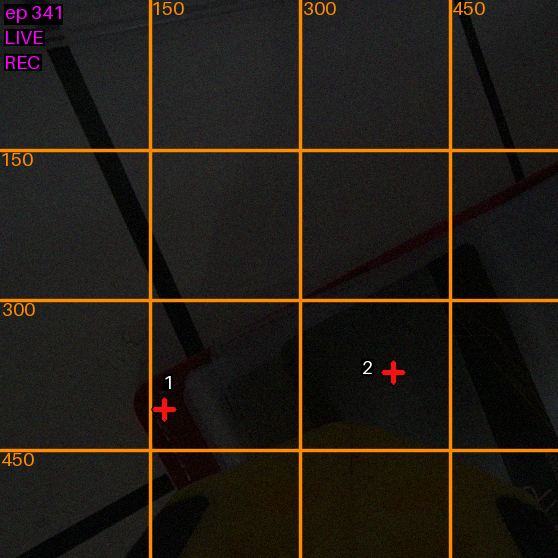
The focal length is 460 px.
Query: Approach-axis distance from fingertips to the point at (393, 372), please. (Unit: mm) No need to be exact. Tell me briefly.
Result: Roughly 12 mm.
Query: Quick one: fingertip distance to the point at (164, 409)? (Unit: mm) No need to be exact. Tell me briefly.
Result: 37 mm, roughly.
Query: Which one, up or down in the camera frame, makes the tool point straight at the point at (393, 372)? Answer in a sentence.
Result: It's up.
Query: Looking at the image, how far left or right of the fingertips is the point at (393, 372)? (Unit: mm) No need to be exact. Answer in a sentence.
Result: My estimate is 10 mm right.
